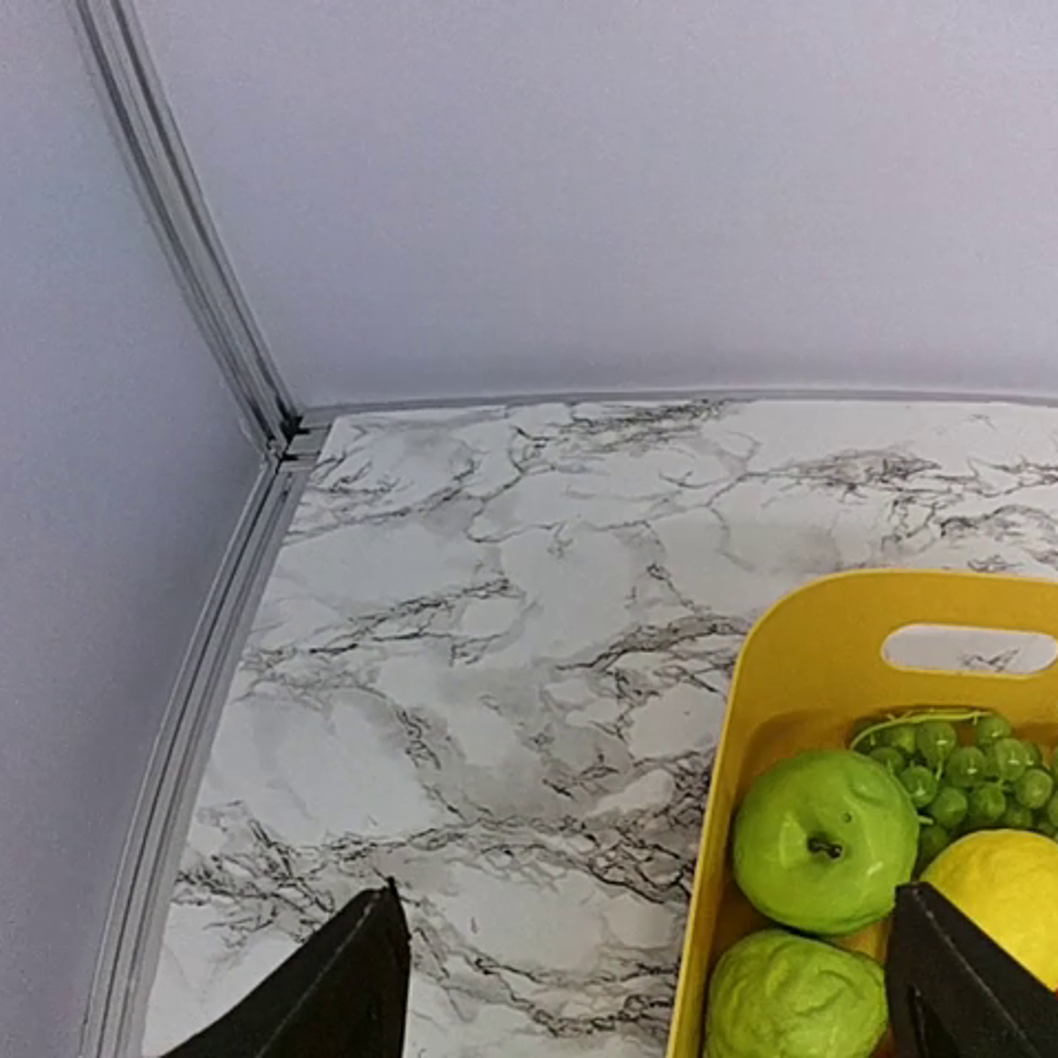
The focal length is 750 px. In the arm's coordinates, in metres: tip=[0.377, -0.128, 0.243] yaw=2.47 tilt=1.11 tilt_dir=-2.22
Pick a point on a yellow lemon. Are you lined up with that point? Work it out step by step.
Yellow lemon: pixel (999, 904)
Spot straight below the gripper: (675, 1012)
Error right in the picture ≈ 0.122 m
Error up in the picture ≈ 0.024 m
Picture right, in the arm's axes = (cos(yaw), sin(yaw)) = (cos(2.47), sin(2.47)) = (-0.783, 0.622)
Picture up, in the arm's axes = (-sin(yaw), cos(yaw)) = (-0.622, -0.783)
Move = error right × picture right + error up × picture up = 0.122 × (-0.783, 0.622) + 0.024 × (-0.622, -0.783) = (-0.110, 0.057) m
Goal = tip + move = (0.377, -0.128) + (-0.110, 0.057) = (0.267, -0.071) m
Length of the move = √((-0.110)² + 0.057²) = 0.124 m
Lined up (within 0.02 m)? 0.124 ≥ 0.02, so no
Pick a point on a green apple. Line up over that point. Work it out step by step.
Green apple: pixel (823, 838)
Spot straight below the gripper: (675, 1012)
Error right in the picture ≈ 0.057 m
Error up in the picture ≈ 0.058 m
Picture right, in the arm's axes = (cos(yaw), sin(yaw)) = (cos(2.47), sin(2.47)) = (-0.783, 0.622)
Picture up, in the arm's axes = (-sin(yaw), cos(yaw)) = (-0.622, -0.783)
Move = error right × picture right + error up × picture up = 0.057 × (-0.783, 0.622) + 0.058 × (-0.622, -0.783) = (-0.081, -0.010) m
Goal = tip + move = (0.377, -0.128) + (-0.081, -0.010) = (0.296, -0.138) m
Length of the move = √((-0.081)² + (-0.010)²) = 0.082 m
Lined up already (within 0.02 m)? 0.082 ≥ 0.02, so no
